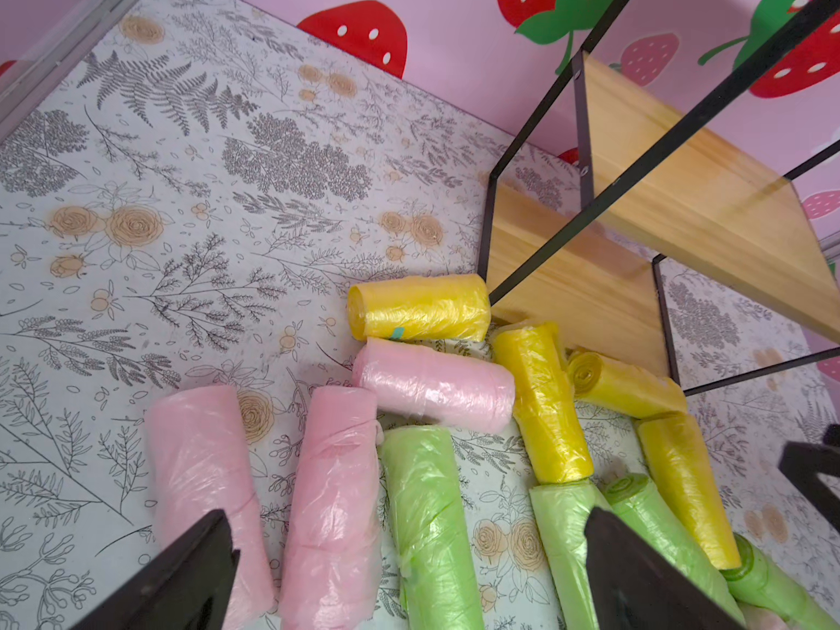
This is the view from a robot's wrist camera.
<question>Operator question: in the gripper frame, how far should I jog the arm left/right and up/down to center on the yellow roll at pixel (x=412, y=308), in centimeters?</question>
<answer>0.3 centimeters to the left / 5.2 centimeters down</answer>
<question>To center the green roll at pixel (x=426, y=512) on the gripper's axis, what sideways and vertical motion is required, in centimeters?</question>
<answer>0.8 centimeters to the right / 14.3 centimeters down</answer>
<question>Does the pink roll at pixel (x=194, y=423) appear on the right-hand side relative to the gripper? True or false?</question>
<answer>False</answer>
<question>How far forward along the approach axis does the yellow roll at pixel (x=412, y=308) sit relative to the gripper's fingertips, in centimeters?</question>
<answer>22.6 centimeters</answer>
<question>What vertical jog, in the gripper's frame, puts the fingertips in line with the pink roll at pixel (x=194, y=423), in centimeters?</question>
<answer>7.0 centimeters down</answer>
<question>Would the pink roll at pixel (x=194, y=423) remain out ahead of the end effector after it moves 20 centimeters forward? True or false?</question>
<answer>False</answer>
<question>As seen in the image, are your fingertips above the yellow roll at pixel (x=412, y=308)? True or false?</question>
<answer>False</answer>
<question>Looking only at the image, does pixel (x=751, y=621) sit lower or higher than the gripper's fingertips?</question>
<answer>Lower</answer>
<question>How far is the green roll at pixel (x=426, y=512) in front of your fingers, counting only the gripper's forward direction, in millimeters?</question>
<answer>107 millimeters</answer>
